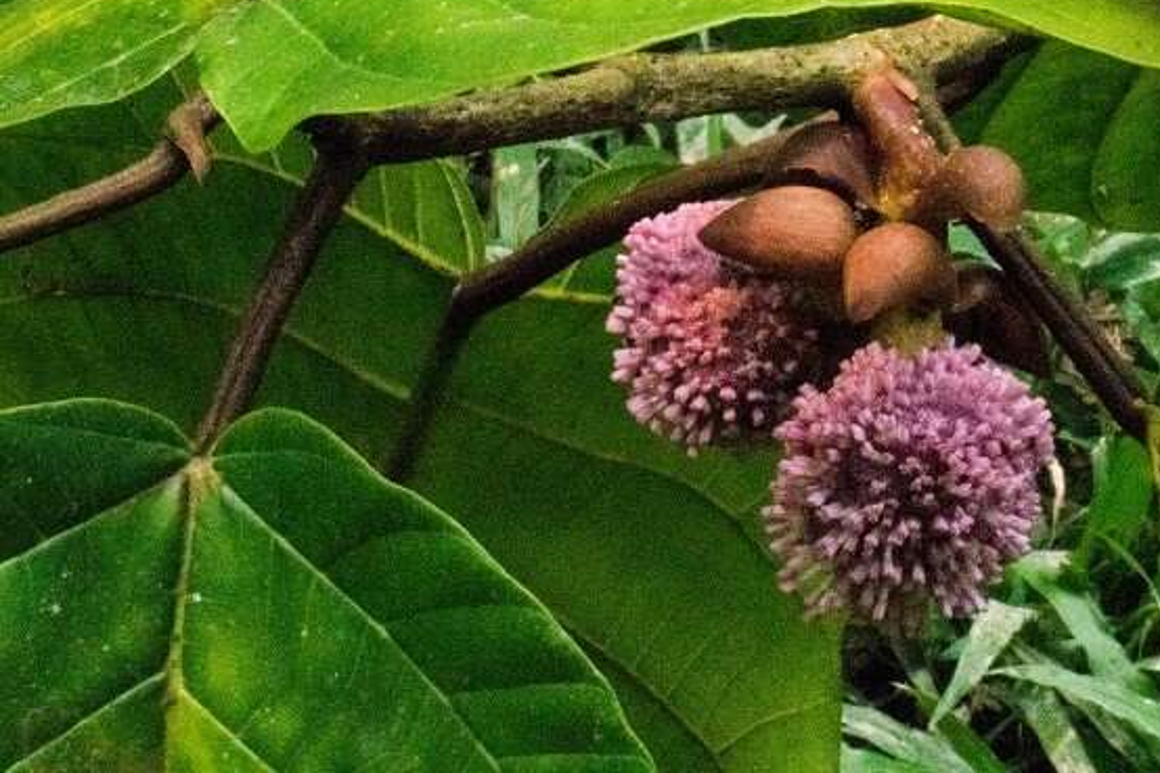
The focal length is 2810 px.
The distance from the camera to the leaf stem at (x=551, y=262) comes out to 47.7 cm.
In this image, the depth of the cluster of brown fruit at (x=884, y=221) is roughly 41.8 cm.
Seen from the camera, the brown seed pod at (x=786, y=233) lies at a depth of 40.9 cm.
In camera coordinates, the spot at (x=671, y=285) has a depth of 43.9 cm.
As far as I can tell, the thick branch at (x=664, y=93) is 43.8 cm from the camera.
